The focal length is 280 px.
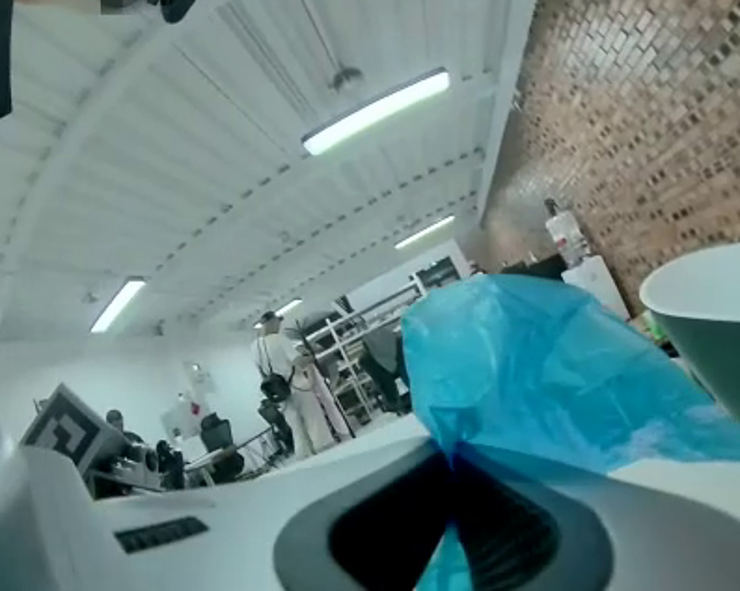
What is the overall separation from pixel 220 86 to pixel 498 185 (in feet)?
10.565

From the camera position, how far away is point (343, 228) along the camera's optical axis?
4082mm

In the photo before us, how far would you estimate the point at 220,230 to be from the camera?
9.347ft

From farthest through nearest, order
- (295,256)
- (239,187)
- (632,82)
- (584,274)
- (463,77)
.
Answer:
(295,256) > (239,187) > (463,77) > (584,274) > (632,82)

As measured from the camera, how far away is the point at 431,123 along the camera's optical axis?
2659 millimetres

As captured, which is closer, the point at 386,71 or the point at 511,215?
the point at 386,71

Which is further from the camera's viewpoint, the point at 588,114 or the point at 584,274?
the point at 584,274

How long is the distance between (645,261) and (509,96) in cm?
182.2

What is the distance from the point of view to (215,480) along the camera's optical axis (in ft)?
9.733

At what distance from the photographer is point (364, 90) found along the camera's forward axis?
6.662ft

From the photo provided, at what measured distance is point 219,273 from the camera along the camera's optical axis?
3945mm

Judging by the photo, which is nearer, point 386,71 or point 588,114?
point 588,114

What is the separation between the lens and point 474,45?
1766 millimetres

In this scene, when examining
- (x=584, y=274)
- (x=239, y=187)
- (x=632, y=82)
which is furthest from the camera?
(x=239, y=187)

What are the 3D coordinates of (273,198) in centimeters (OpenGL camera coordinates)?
(-96.0, 92.4, -270.1)

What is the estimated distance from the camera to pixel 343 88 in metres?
1.540

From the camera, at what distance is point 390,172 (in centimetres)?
333.1

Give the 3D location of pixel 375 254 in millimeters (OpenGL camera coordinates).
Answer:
(90, 754, -5189)

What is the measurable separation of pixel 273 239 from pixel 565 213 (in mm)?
3435

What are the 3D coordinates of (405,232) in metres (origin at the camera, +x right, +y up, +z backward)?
(0.604, 1.135, -4.924)

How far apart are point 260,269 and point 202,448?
260.5 centimetres

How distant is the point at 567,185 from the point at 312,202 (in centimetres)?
274.2

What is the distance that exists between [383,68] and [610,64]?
1598mm
